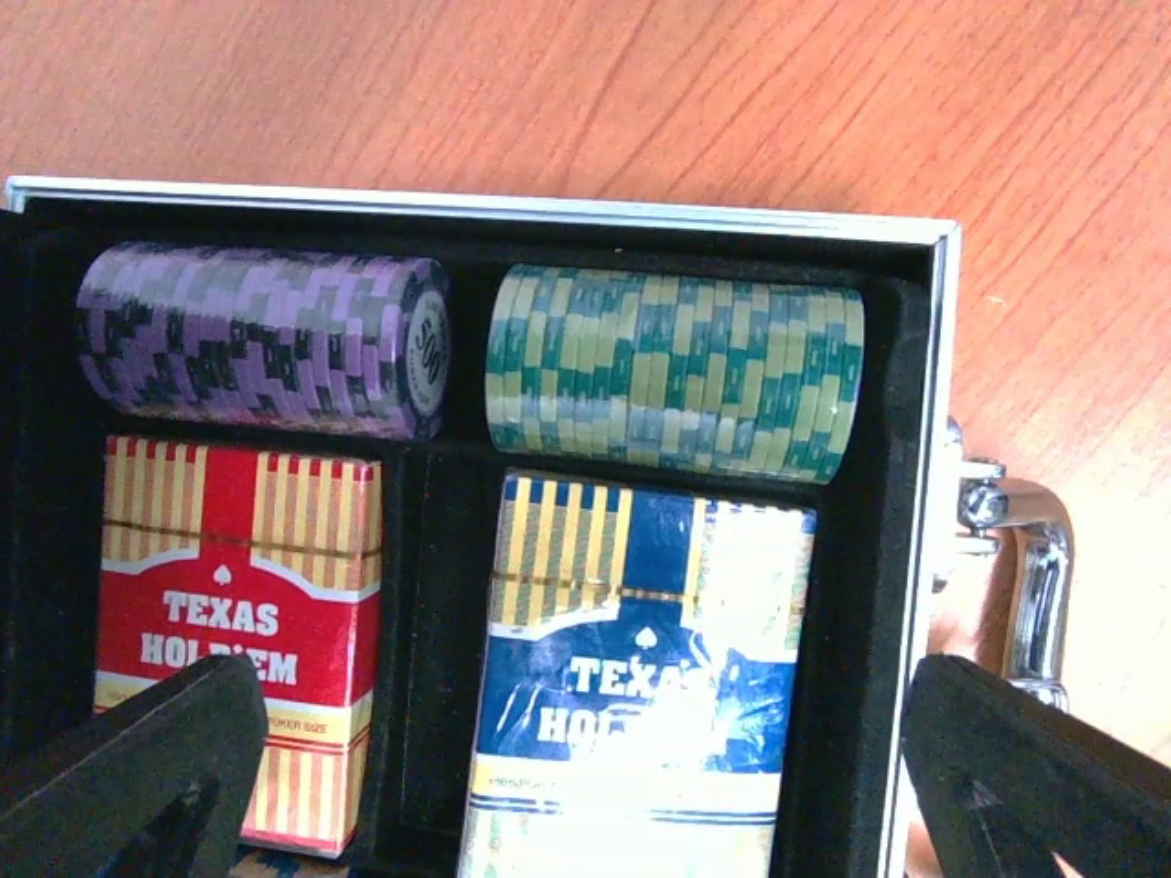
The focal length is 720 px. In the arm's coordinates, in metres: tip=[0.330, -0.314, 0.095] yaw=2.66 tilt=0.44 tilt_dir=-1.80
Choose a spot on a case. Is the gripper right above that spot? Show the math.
Case: at (844, 803)
Going straight down, the gripper lands at: (612, 610)
Offset right in the image ≈ 0.045 m
Offset up in the image ≈ -0.037 m
Image right, in the arm's axes = (cos(yaw), sin(yaw)) = (cos(2.66), sin(2.66)) = (-0.886, 0.463)
Image up, in the arm's axes = (-sin(yaw), cos(yaw)) = (-0.463, -0.886)
Move = offset right × image right + offset up × image up = 0.045 × (-0.886, 0.463) + (-0.037) × (-0.463, -0.886) = (-0.023, 0.054) m
Goal = tip + move = (0.330, -0.314) + (-0.023, 0.054) = (0.307, -0.260) m
Length of the move = √((-0.023)² + 0.054²) = 0.059 m
Lined up (within 0.02 m)? 0.059 ≥ 0.02, so no
